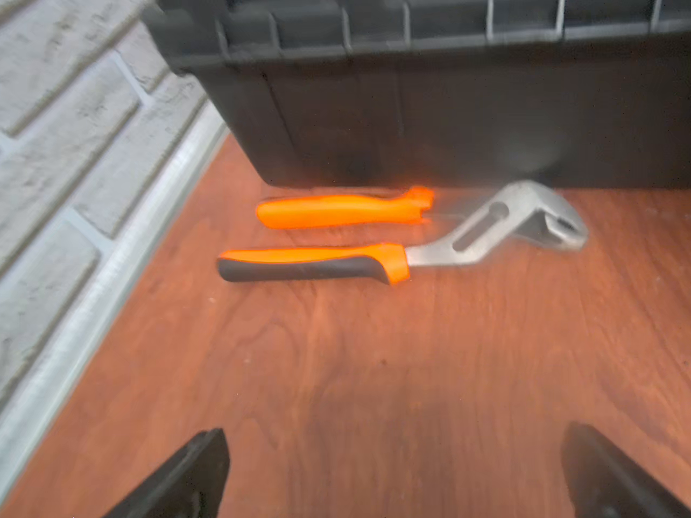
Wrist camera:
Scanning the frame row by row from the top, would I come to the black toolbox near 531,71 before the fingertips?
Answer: Yes.
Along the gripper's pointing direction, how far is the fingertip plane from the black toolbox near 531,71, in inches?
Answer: Close to 4.5 inches.
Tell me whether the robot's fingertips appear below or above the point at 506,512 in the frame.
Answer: The robot's fingertips appear above the point at 506,512 in the frame.
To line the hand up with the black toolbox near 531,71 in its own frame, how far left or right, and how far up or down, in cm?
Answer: It's 6.0 centimetres to the right and 7.4 centimetres up in the gripper's frame.
